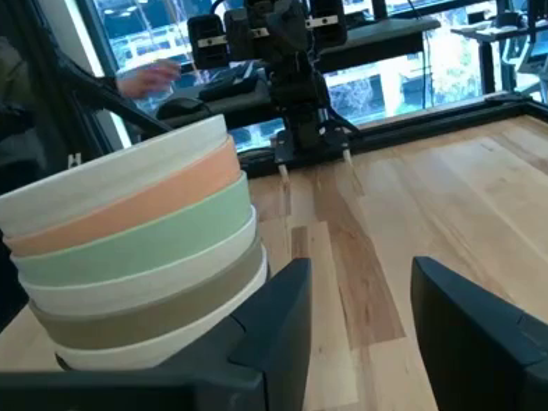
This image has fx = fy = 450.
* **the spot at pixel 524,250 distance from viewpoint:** 38.7 centimeters.
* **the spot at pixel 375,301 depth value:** 38.0 centimeters.
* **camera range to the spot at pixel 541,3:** 200.6 centimeters.
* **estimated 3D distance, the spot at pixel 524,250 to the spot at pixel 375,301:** 14.6 centimeters.
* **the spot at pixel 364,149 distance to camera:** 75.5 centimeters.
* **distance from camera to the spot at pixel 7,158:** 96.3 centimeters.
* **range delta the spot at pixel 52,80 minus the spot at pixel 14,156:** -28.3 centimeters.
